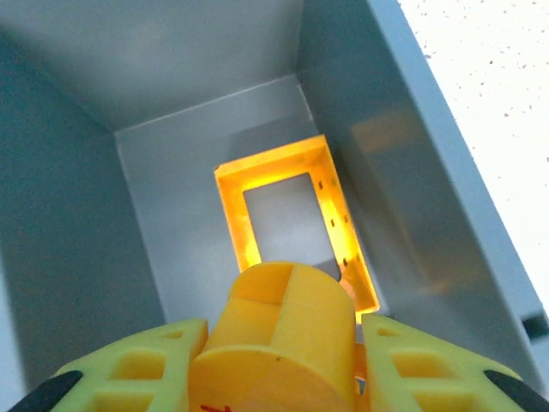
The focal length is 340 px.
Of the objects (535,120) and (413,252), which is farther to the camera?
(535,120)

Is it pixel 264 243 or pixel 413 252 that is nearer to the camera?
pixel 413 252

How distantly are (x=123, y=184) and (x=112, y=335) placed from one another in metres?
0.099

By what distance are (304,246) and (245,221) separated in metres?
0.039

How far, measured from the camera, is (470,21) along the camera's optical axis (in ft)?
0.786

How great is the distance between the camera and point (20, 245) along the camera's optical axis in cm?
11.0

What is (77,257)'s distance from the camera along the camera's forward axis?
140mm

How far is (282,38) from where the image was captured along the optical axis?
18.5 cm

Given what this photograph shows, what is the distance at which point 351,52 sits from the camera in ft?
0.434

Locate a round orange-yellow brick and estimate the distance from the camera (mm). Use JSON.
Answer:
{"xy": [287, 300], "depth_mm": 73}

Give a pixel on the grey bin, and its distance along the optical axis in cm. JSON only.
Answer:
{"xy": [69, 215], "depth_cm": 14.3}

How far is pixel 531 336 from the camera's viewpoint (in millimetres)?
91

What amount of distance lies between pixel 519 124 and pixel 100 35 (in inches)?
10.05

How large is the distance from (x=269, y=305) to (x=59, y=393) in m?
0.045

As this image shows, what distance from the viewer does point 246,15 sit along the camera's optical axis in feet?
0.529

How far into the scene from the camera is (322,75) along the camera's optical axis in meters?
0.175

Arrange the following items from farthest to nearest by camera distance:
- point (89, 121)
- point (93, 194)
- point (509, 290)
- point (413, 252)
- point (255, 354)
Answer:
1. point (89, 121)
2. point (93, 194)
3. point (413, 252)
4. point (509, 290)
5. point (255, 354)

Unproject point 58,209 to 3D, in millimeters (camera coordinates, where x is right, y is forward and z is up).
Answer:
(-89, 136, 0)

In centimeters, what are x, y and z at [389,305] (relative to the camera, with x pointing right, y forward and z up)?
(6.6, 19.5, -5.6)
